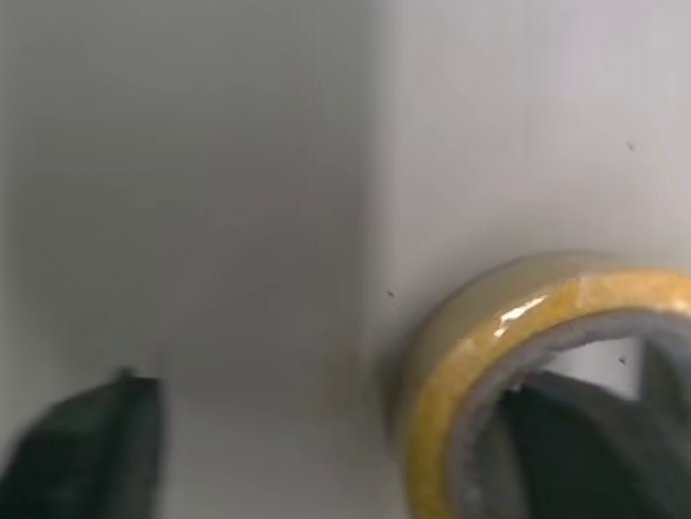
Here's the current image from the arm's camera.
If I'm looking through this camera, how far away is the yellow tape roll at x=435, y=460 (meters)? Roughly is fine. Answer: 0.10 meters
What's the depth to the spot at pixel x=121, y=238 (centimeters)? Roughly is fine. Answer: 10 centimeters
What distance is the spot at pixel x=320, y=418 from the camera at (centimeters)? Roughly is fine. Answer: 10 centimeters
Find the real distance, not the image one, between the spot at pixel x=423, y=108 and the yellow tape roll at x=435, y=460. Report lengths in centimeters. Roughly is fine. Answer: 4 centimeters
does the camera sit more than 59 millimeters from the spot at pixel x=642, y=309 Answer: Yes
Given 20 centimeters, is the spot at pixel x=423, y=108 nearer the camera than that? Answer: Yes
